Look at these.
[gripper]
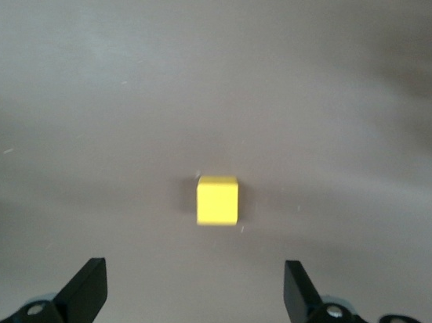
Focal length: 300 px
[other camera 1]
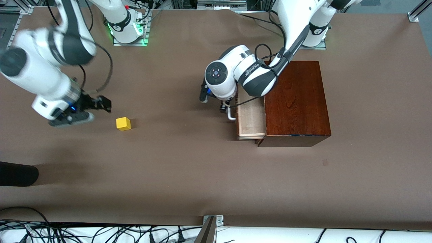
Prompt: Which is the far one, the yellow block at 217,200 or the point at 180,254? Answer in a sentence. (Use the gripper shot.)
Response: The point at 180,254 is deeper.

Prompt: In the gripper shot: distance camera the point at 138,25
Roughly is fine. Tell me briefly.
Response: Estimated at 15 in.

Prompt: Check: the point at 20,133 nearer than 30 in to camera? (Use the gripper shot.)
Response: Yes

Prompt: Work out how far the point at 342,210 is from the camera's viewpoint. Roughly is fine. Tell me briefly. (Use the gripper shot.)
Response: Roughly 17 in from the viewpoint.

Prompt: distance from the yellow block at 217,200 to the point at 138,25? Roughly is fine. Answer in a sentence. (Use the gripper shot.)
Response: It's about 10 in.

